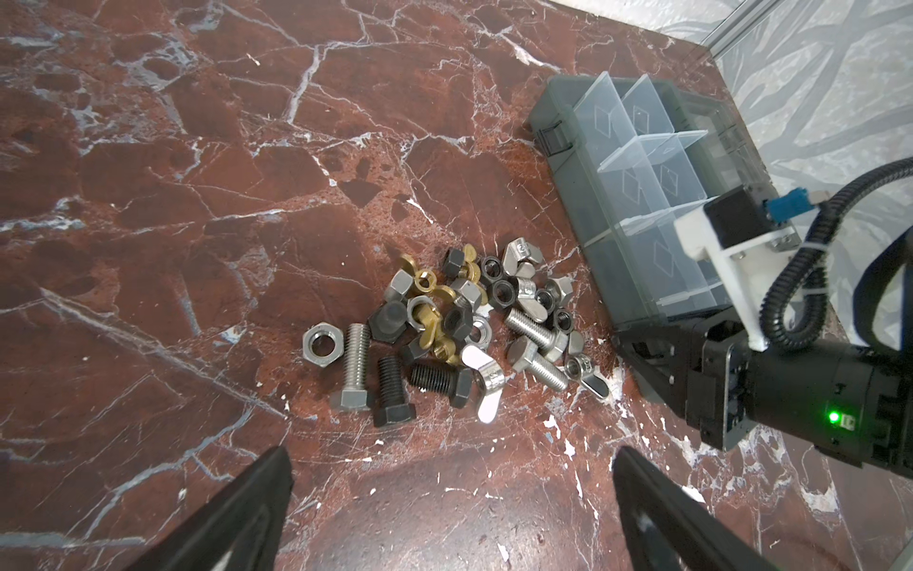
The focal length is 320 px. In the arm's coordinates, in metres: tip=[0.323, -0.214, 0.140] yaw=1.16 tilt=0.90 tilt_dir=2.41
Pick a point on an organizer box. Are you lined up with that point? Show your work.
Organizer box: pixel (562, 163)
Spot straight below the gripper: (381, 439)
Error right in the image: about 0.151 m
Error up in the image: about 0.225 m
Image right, in the arm's axes = (cos(yaw), sin(yaw)) = (cos(1.16), sin(1.16)) = (0.399, 0.917)
Image up, in the arm's axes = (-sin(yaw), cos(yaw)) = (-0.917, 0.399)
Move = error right * image right + error up * image up = 0.151 * (0.399, 0.917) + 0.225 * (-0.917, 0.399) = (-0.146, 0.228) m
Target = tip + move = (0.323, -0.214) + (-0.146, 0.228) = (0.177, 0.014) m
Distance to move = sqrt((-0.146)^2 + 0.228^2) = 0.271 m
Lined up (within 0.02 m)? 0.271 >= 0.02, so no
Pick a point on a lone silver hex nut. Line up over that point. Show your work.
Lone silver hex nut: pixel (322, 340)
Spot straight below the gripper: (381, 439)
Error right in the image: about -0.043 m
Error up in the image: about 0.056 m
Image right, in the arm's axes = (cos(yaw), sin(yaw)) = (cos(1.16), sin(1.16)) = (0.399, 0.917)
Image up, in the arm's axes = (-sin(yaw), cos(yaw)) = (-0.917, 0.399)
Move = error right * image right + error up * image up = -0.043 * (0.399, 0.917) + 0.056 * (-0.917, 0.399) = (-0.069, -0.017) m
Target = tip + move = (0.323, -0.214) + (-0.069, -0.017) = (0.254, -0.231) m
Distance to move = sqrt((-0.069)^2 + (-0.017)^2) = 0.071 m
Already lined up (within 0.02 m)? 0.071 >= 0.02, so no
